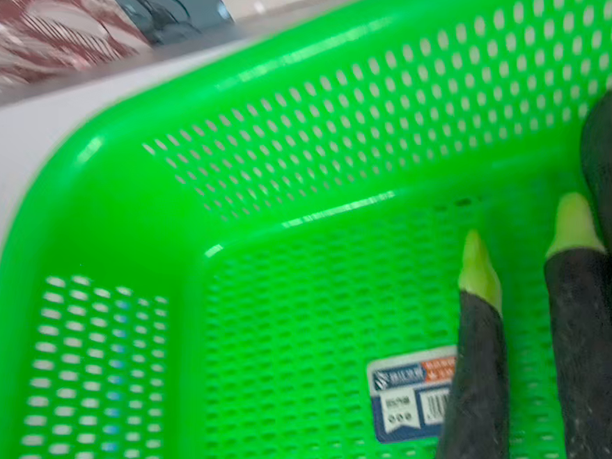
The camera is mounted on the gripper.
At what distance from the camera does the point at (197,96) appear? A rough figure will do.
213 millimeters
Check whether the distance from the camera to the point at (118,283) exceeds 500 millimeters. Return a boolean.
false
camera to the point at (116,330) distance pls
A rough figure will do.
248 millimeters
